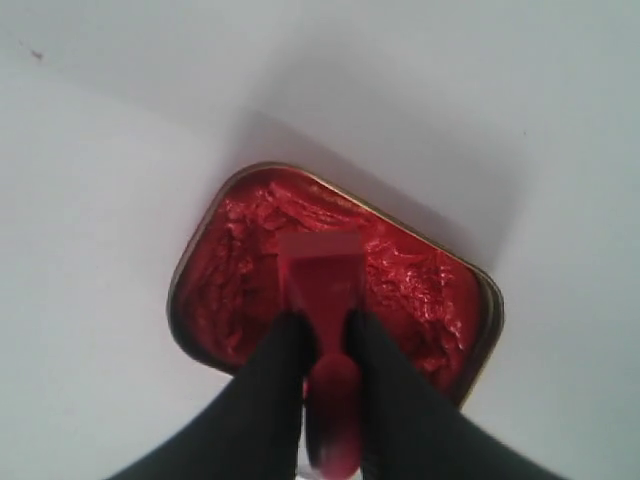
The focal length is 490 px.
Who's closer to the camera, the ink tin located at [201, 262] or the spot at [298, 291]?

the spot at [298, 291]

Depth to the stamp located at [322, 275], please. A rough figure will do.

about 11 cm

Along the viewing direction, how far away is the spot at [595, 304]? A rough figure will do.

about 25 cm

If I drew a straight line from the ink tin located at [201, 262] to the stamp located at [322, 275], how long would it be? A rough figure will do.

about 9 cm

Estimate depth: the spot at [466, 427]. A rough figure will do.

about 7 cm

